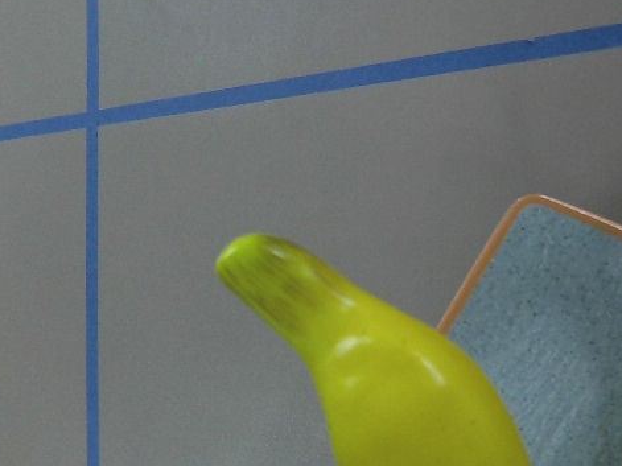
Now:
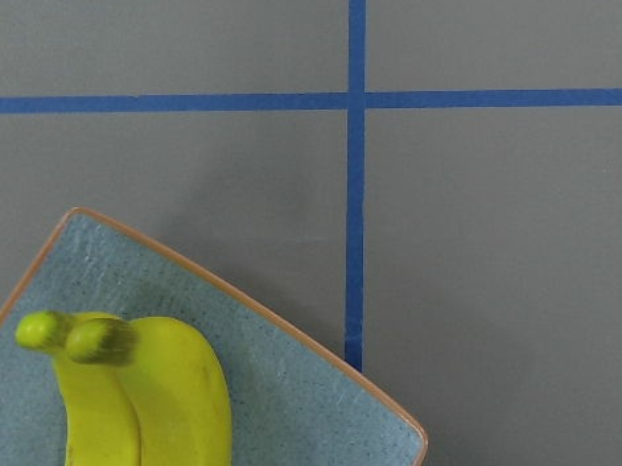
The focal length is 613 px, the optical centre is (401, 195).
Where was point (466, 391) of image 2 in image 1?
out of view
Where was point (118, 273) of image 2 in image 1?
[583, 286]
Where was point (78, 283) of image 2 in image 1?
[523, 300]
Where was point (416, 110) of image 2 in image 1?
out of view
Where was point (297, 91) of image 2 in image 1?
out of view
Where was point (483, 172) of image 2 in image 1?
out of view
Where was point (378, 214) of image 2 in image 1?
out of view
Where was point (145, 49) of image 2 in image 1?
out of view
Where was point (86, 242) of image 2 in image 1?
[537, 243]
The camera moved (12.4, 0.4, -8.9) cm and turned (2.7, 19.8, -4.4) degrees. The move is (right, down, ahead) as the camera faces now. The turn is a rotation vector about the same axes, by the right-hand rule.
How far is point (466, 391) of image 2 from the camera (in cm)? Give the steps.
In image 1: out of view, so can't triangulate
Depth by eye: about 34.1 cm
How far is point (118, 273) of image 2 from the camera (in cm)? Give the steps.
In image 1: (583, 286)
Lens distortion: small
With the camera's turn undone = (583, 286) rotated by (-2.7, -19.8, 4.4) degrees = (358, 317)
Shift in x = 358 - 118 = 240 px
Pixels from centre = 358 - 401 = -43 px
Depth = (focal length * move right - pixels from centre * move ahead) / shift = (613 * 12.4 - (-43) * (-8.9)) / 240 = (7601.2 - 382.7) / 240 = 7218.5 / 240 = 30.1 cm
